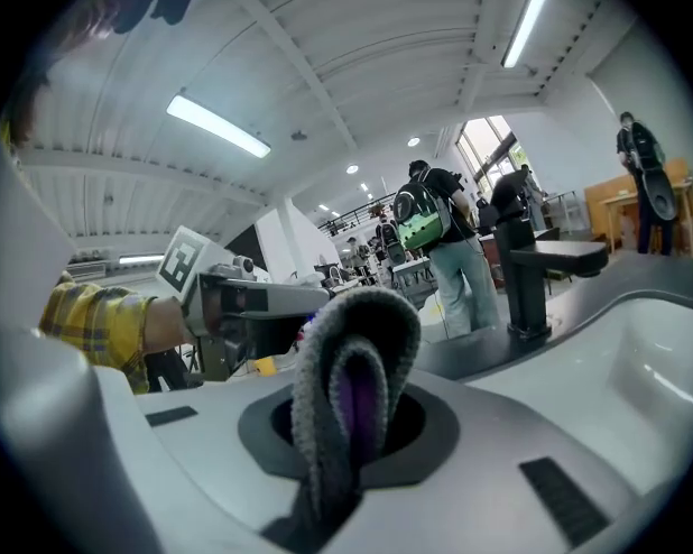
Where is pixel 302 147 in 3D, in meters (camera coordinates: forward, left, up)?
(2.147, 0.675, 1.939)

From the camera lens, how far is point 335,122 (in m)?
1.702

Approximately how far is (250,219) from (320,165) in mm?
1774

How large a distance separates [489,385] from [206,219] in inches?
164.95

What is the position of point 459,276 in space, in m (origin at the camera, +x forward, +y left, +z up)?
(1.080, -0.811, 0.006)

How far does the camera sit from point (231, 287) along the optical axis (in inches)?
5.34

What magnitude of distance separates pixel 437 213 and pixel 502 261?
0.855 m

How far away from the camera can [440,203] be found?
90.5 centimetres

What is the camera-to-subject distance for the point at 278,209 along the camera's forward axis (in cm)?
288.2

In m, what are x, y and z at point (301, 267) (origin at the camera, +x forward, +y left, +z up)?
(2.871, 0.784, 0.165)

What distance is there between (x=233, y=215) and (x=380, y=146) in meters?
3.172

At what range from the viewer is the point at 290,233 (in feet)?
9.375

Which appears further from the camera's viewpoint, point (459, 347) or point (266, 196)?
point (266, 196)

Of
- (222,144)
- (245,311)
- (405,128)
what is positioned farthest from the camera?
(405,128)

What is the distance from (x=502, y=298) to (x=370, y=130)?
302.1 cm

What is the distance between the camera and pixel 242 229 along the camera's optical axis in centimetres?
337.6

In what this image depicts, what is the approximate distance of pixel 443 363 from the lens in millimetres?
208

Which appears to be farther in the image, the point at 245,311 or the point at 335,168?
the point at 335,168

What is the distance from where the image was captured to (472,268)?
99.4 centimetres

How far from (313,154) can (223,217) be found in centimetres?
223.9

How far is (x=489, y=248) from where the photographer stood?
178.8cm

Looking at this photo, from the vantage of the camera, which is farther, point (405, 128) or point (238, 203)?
point (238, 203)

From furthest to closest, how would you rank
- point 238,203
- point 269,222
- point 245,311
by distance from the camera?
point 269,222, point 238,203, point 245,311
